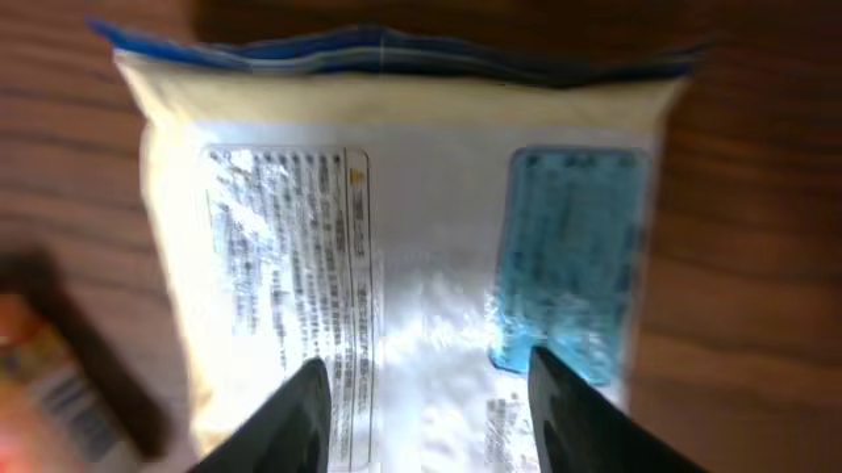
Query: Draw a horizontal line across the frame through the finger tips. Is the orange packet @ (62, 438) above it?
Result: no
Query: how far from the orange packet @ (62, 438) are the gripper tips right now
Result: 105 mm
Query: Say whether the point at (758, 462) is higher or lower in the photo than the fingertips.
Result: lower
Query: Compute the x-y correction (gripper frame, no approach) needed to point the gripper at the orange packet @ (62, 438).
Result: left: 100 mm, down: 30 mm
